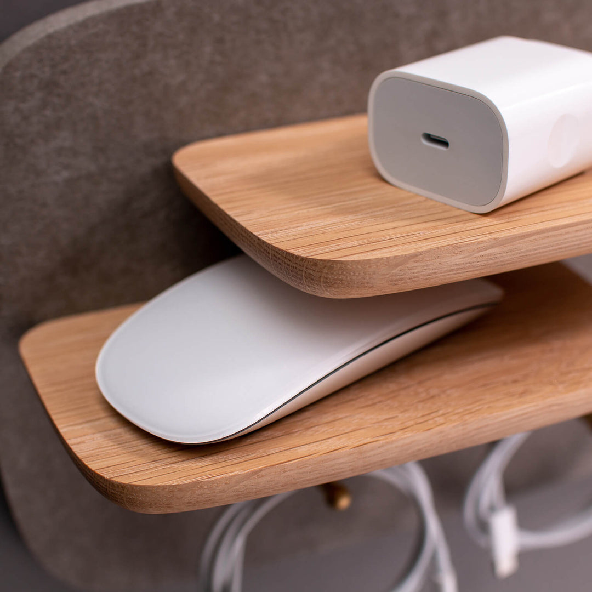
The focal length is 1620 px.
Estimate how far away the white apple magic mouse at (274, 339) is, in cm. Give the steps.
Edges: (164, 439), (484, 280)
Actual size ≈ 9.6 cm
Size in the image = √((484 - 164)² + (439 - 280)²) = 357 px
Distance = focal length × actual size / size in the image = 1620 × 9.6 / 357 = 43.6 cm
